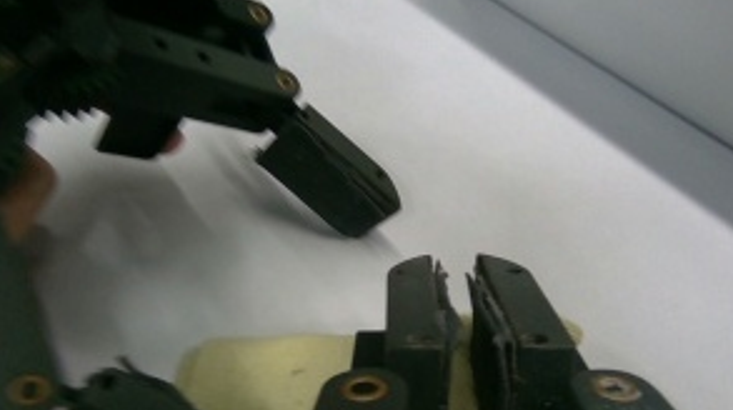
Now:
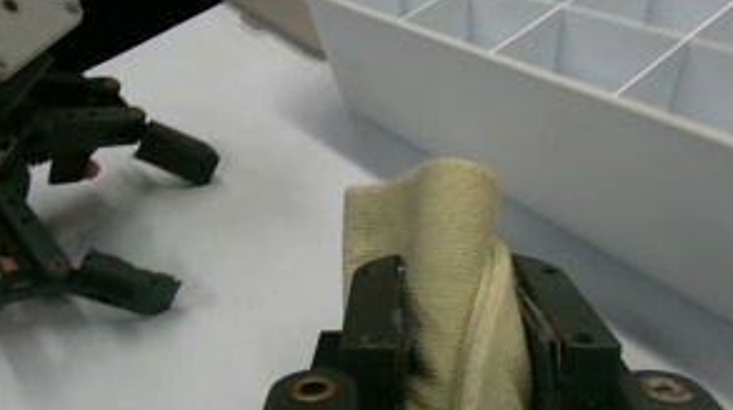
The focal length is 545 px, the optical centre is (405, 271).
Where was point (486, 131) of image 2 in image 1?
[685, 0]
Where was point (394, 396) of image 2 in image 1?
on the gripper
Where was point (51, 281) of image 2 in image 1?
moved
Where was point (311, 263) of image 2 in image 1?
[405, 146]
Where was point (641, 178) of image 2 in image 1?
out of view
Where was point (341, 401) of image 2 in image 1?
on the gripper
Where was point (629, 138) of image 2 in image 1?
out of view
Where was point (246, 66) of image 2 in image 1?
out of view
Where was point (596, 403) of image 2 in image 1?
on the gripper
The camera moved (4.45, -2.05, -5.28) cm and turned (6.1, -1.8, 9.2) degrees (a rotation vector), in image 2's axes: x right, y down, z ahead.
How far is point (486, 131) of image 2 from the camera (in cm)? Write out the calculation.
In image 1: (685, 0)
Lens distortion: small
With the camera's turn undone = (685, 0) rotated by (-6.1, 1.8, -9.2) degrees = (651, 25)
Parallax in x = 651 − 486 = 165 px
Pixels from centre = 651 − 405 = 246 px
Depth = (focal length × move right − pixels from centre × move ahead) / parallax = (545 × 4.45 − 246 × (-5.28)) / 165 = (2425.25 − (-1298.88)) / 165 = 3724.13 / 165 = 22.6 cm
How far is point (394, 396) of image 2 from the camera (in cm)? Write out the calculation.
In image 1: it moves with the camera, so can't triangulate
Depth ≈ 7.5 cm
